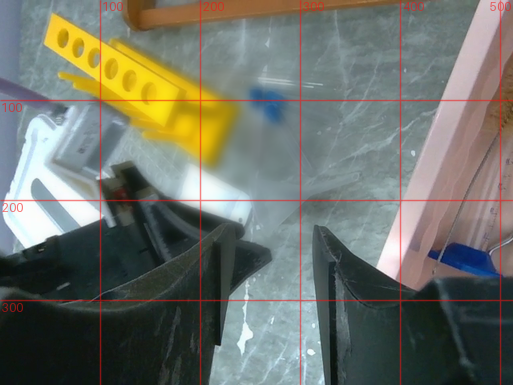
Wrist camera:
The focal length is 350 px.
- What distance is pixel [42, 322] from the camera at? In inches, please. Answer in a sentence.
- Along the camera's viewing axis, pixel [42, 322] is 1.5 inches out.
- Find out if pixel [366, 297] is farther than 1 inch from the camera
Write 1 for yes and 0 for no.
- 1
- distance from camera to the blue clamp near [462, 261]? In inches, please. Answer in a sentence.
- The blue clamp near [462, 261] has a depth from the camera of 9.3 inches.
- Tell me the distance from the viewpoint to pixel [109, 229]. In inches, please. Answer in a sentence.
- The image puts pixel [109, 229] at a depth of 9.2 inches.
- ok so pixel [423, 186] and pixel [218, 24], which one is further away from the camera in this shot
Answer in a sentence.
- When pixel [423, 186] and pixel [218, 24] are compared by camera distance, the farther is pixel [218, 24].
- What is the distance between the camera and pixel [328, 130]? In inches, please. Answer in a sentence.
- The distance from the camera to pixel [328, 130] is 13.5 inches.
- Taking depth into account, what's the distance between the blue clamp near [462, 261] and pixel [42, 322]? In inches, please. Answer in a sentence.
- In the real scene, the blue clamp near [462, 261] and pixel [42, 322] are separated by 10.3 inches, point to point.
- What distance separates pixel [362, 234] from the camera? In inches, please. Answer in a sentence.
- Pixel [362, 234] has a depth from the camera of 12.9 inches.
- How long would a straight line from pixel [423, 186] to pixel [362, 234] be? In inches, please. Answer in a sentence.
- The real-world distance between pixel [423, 186] and pixel [362, 234] is approximately 6.6 inches.
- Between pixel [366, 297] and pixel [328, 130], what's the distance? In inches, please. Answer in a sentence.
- The real-world distance between pixel [366, 297] and pixel [328, 130] is approximately 11.4 inches.
